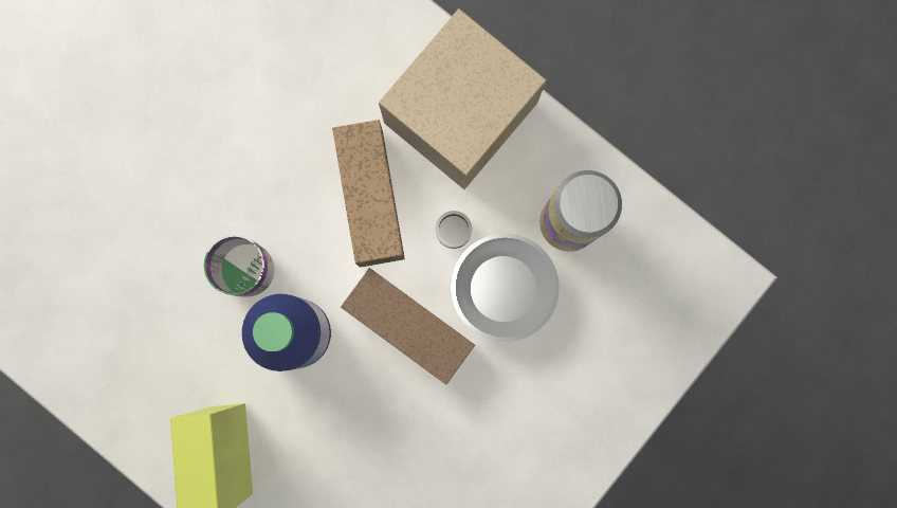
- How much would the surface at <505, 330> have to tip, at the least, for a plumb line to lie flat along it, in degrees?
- About 29°.
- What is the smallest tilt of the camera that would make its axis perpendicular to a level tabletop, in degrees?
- About 5°.
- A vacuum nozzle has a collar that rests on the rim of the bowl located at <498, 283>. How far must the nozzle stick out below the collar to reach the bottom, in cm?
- About 2.6 cm.
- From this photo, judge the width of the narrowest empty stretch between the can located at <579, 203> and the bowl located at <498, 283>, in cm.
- About 1.1 cm.
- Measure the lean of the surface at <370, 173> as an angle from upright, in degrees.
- About 90°.
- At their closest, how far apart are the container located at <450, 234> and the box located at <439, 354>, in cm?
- About 5.5 cm.
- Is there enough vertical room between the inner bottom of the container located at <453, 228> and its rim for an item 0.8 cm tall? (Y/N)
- Y.
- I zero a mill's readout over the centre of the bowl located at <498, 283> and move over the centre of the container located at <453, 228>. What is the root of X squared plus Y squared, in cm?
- About 6.9 cm.
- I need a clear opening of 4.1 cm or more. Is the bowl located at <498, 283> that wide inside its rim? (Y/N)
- Y.
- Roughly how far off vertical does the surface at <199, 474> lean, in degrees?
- About 90°.
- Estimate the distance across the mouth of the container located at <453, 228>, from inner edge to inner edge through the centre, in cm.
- About 2.7 cm.
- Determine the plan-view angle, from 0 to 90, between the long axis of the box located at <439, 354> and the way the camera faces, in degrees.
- About 56°.
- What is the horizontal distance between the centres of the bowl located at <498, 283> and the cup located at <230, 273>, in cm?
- About 23.0 cm.
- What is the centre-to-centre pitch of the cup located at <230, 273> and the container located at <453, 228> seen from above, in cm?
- About 18.8 cm.
